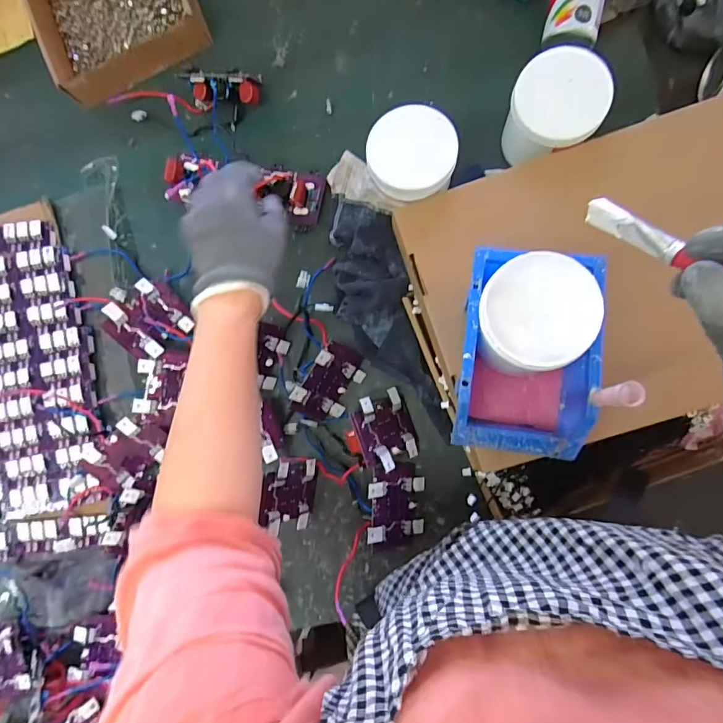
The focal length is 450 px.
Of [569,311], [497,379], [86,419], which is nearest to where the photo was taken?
[569,311]

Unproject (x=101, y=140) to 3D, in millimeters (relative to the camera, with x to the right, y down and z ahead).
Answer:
(-376, -319, 652)

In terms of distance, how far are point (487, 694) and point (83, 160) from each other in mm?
778

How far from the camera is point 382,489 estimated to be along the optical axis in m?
0.53

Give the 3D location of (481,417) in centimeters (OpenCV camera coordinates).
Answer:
(12.3, 5.7, 46.0)

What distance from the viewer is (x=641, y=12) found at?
0.55 metres

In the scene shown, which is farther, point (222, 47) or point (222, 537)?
point (222, 47)

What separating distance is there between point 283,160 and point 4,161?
43.3 cm

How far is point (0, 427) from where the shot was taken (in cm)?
63.9

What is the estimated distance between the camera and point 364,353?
0.59 meters

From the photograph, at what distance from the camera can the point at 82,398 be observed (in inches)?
24.59

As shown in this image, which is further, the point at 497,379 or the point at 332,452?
the point at 332,452

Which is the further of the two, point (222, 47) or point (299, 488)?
point (222, 47)

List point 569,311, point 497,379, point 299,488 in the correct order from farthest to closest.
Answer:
point 299,488
point 497,379
point 569,311

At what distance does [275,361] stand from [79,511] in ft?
1.12

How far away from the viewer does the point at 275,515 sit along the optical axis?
52.7cm

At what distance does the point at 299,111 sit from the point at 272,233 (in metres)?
0.31

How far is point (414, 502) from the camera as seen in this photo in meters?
0.57

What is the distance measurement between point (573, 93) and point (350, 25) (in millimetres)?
316

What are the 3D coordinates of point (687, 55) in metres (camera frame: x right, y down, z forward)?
(0.392, -0.368, 0.543)

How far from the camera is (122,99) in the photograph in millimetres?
622

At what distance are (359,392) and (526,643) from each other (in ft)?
1.30

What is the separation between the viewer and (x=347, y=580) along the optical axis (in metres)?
0.58
